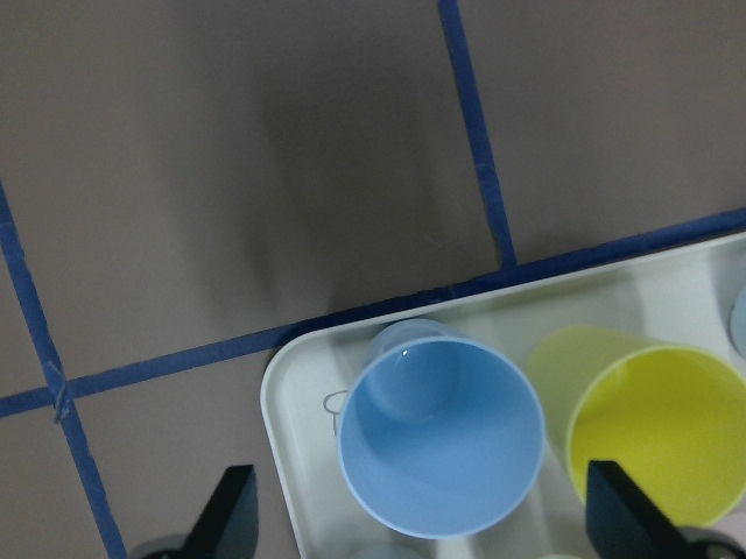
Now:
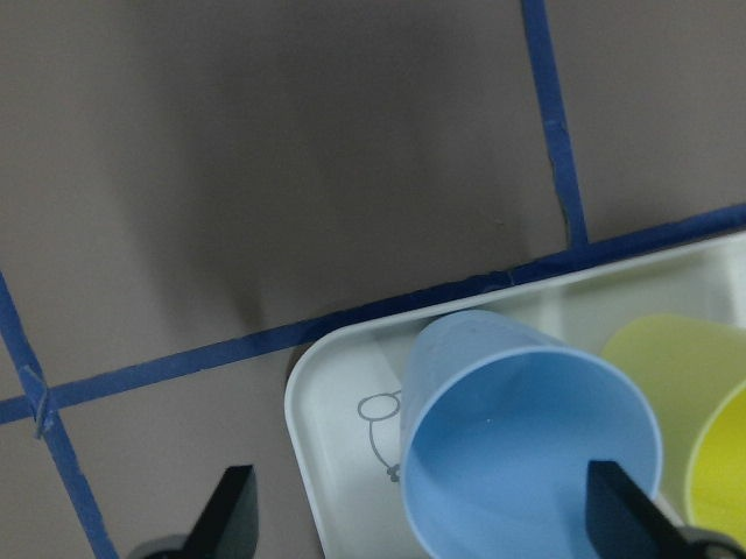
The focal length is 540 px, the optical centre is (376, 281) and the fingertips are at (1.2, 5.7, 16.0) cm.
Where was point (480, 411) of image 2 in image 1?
[425, 408]
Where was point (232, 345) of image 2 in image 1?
[219, 346]
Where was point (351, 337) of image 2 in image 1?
[317, 340]
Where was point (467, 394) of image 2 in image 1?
[414, 392]
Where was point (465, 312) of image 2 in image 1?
[411, 320]
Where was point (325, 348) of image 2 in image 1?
[295, 350]
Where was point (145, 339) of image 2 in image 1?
[149, 340]
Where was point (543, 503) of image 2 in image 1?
[466, 479]
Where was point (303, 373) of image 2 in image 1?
[276, 371]
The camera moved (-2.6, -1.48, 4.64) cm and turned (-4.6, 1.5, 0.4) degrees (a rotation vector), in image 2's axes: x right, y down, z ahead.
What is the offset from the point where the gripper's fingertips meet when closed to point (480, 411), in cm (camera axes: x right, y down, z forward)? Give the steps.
Same point in image 1: (425, 408)
Lens distortion: small
Without the rotation = (425, 408) rotated by (4.6, -1.5, -0.4) degrees = (411, 363)
Parallax in x = 411 − 480 = -69 px
Pixels from centre = 411 − 376 = 35 px
Depth = (focal length × move right − pixels from centre × move ahead) ÷ parallax = (540 × (-2.6) − 35 × 4.64) ÷ (-69) = (-1404 − 162.4) ÷ (-69) = -1566.4 ÷ (-69) = 22.7 cm
Right of the camera = (x − centre x) × depth ÷ focal length = (480 − 376) × 22.7 ÷ 540 = 4.4 cm
Down from the camera = (y − centre y) × depth ÷ focal length = (411 − 281) × 22.7 ÷ 540 = 5.5 cm
Offset = (right, down, depth) − fingertips = (4.4, 5.5, 22.7) − (1.2, 5.7, 16.0) = (3.2, -0.2, 6.7) cm
Between the fingers? no
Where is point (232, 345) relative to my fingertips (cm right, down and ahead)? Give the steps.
Same point in image 1: (219, 346)
Lens distortion: small
Without the rotation = (219, 346) rotated by (4.6, -1.5, -0.4) degrees = (205, 304)
Parallax in y = 304 − 345 = -41 px
Pixels from centre = 304 − 281 = 23 px
Depth = (focal length × move down − pixels from centre × move ahead) ÷ parallax = (540 × (-1.48) − 23 × 4.64) ÷ (-41) = (-799.2 − 106.72) ÷ (-41) = -905.92 ÷ (-41) = 22.1 cm
Right of the camera = (x − centre x) × depth ÷ focal length = (232 − 376) × 22.1 ÷ 540 = -5.9 cm
Down from the camera = (y − centre y) × depth ÷ focal length = (345 − 281) × 22.1 ÷ 540 = 2.6 cm
Offset = (right, down, depth) − fingertips = (-5.9, 2.6, 22.1) − (1.2, 5.7, 16.0) = (-7.1, -3.1, 6.1) cm
Between the fingers? no
